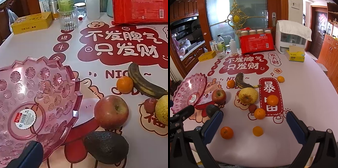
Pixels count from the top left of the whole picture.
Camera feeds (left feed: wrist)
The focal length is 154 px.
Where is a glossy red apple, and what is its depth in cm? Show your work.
Position in the image: (111, 111)
Edge pixels: (101, 98), (121, 126)
Apparent size = √((121 − 101)² + (126 − 98)²) = 34 px
Real size ≈ 6.4 cm
Depth = focal length × real size ÷ apparent size = 154 × 6.4 ÷ 34 = 29.0 cm
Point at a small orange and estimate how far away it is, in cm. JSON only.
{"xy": [125, 84], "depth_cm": 34.4}
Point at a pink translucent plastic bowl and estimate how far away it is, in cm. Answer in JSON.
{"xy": [16, 110], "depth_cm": 32.6}
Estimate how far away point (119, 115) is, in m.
0.274
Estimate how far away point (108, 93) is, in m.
0.366
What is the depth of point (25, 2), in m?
1.656
